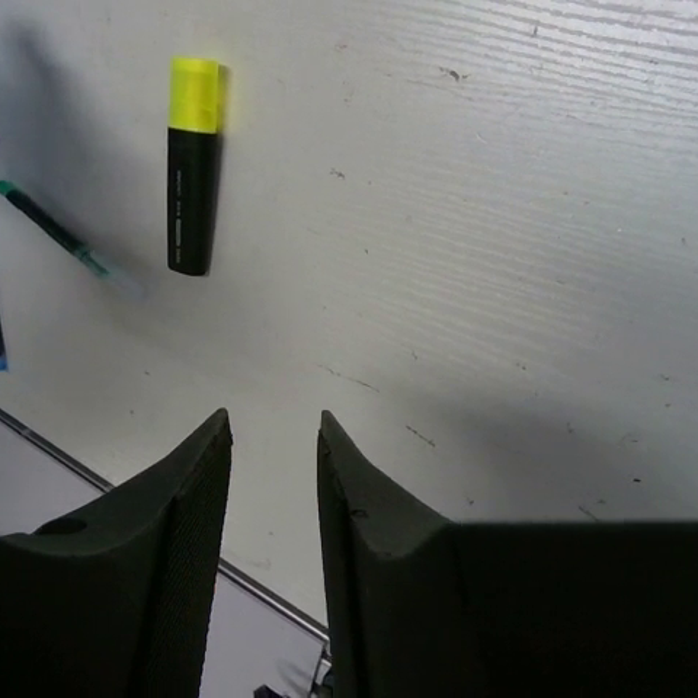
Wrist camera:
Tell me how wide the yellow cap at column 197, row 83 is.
2.5 centimetres
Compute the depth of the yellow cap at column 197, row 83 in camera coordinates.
26.7 centimetres
